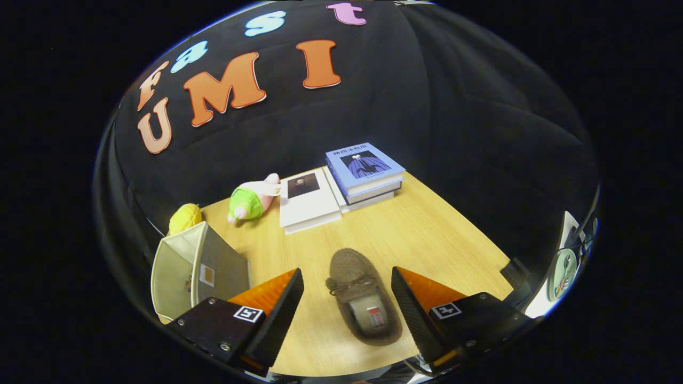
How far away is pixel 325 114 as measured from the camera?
2.188 feet

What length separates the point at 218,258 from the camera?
0.804ft

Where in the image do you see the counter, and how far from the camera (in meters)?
(427, 234), 0.355 meters

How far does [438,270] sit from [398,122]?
74.1 cm

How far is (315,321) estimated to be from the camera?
0.233 meters

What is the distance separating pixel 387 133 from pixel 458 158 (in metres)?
0.379

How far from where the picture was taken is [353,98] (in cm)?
65.2

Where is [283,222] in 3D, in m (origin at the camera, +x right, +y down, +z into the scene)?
(-0.160, 0.067, 0.419)

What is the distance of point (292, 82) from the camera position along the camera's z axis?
53.1 cm

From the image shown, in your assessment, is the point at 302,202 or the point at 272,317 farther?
the point at 302,202

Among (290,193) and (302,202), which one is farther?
(290,193)

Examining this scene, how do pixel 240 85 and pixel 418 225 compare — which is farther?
pixel 240 85

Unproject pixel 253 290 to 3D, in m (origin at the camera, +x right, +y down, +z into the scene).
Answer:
(-0.064, 0.072, 0.091)

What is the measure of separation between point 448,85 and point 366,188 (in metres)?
0.734

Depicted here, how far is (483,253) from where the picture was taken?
276 millimetres

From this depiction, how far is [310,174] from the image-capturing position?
0.618m

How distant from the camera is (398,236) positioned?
36.6cm

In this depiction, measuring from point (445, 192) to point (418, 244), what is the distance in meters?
0.672
